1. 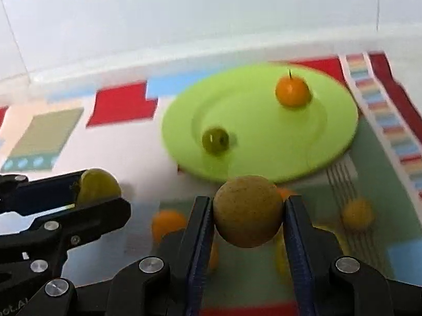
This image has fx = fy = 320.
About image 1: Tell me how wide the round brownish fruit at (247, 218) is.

About 1.0 inches.

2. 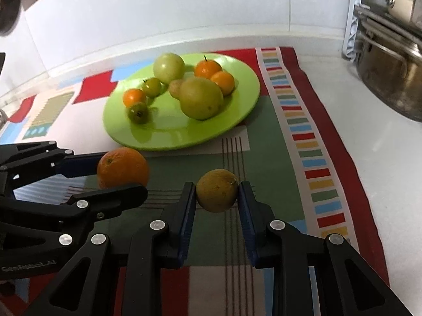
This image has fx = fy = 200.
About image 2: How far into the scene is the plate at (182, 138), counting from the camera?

Roughly 8.0 inches from the viewpoint.

